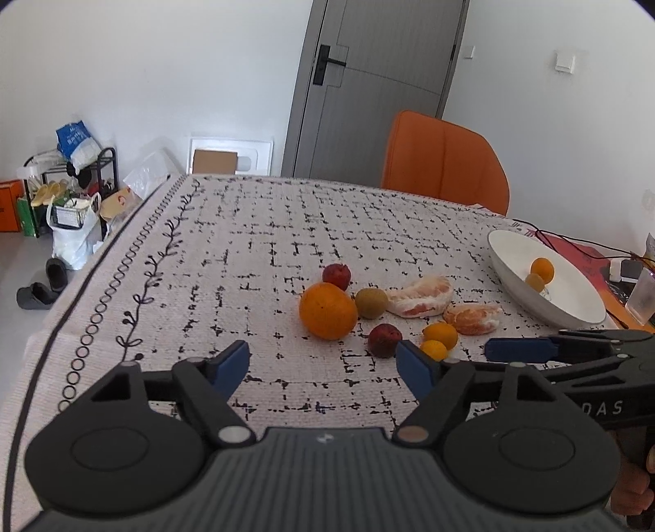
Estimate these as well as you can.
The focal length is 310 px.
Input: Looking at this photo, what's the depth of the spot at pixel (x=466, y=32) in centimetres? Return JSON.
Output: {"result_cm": 122}
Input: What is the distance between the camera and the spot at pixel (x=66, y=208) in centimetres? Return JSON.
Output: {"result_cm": 107}
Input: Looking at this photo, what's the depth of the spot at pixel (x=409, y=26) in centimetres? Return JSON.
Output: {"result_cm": 123}
